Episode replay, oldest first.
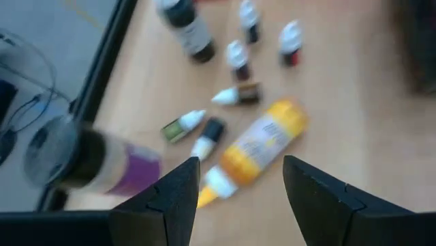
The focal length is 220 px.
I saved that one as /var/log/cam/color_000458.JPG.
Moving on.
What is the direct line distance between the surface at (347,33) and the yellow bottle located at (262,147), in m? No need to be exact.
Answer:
~0.15 meters
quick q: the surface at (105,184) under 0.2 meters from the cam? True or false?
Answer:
True
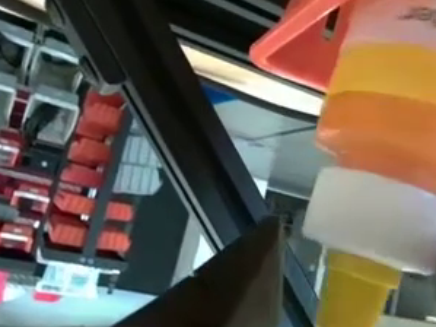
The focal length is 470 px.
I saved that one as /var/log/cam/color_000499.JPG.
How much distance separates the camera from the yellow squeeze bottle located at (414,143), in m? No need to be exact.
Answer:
~0.09 meters
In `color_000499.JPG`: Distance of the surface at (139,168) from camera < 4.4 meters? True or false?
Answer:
True
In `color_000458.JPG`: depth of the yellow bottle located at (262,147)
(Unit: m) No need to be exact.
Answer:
~0.17 meters
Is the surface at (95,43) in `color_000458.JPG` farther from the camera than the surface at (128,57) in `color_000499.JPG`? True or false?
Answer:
True
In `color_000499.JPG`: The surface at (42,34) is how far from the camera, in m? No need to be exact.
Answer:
~1.64 meters
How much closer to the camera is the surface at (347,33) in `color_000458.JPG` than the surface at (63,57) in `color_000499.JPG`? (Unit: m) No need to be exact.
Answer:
1.46 meters
